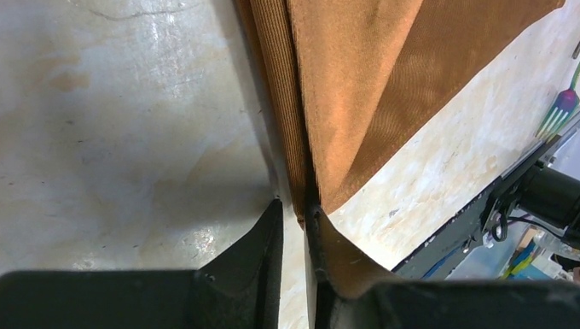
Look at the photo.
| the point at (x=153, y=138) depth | 3.9 in |
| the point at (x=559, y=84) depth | 15.4 in |
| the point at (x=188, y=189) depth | 4.6 in |
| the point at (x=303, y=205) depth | 6.1 in |
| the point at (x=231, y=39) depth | 4.0 in |
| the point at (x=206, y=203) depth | 4.9 in |
